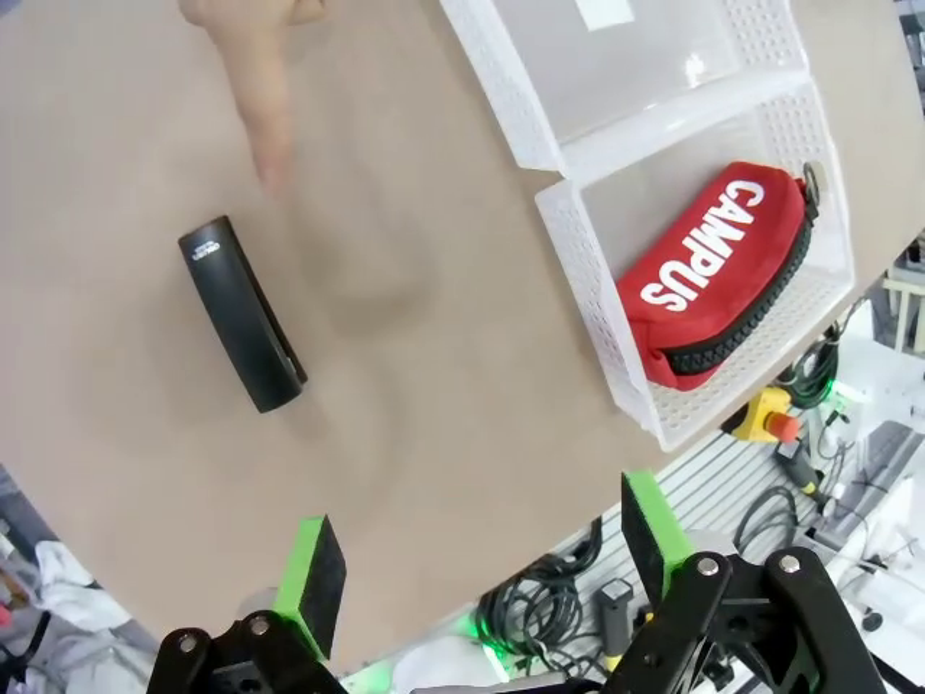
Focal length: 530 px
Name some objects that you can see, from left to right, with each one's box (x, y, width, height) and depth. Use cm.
1. black stapler: [178, 215, 128, 197]; 26.7 cm
2. white plastic basket: [442, 0, 412, 450]; 36.4 cm
3. red pencil case: [617, 162, 202, 228]; 36.2 cm

